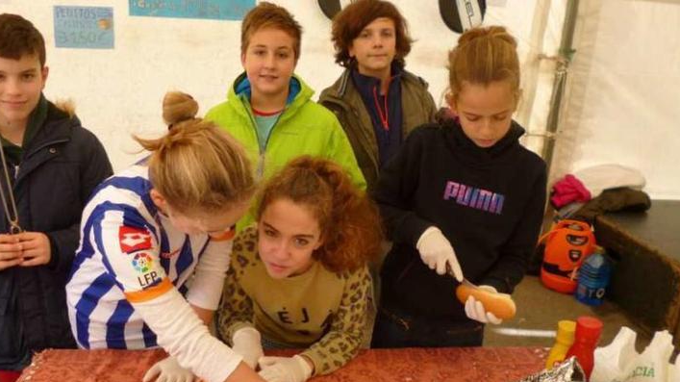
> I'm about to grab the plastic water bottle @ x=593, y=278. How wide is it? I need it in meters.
0.154 m
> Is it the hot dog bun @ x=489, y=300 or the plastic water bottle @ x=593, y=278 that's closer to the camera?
the hot dog bun
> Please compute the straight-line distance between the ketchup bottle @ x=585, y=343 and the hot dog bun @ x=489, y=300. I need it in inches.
10.1 in
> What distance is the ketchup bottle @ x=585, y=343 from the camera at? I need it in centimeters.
177.6 cm
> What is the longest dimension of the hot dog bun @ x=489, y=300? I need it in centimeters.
14.0 cm
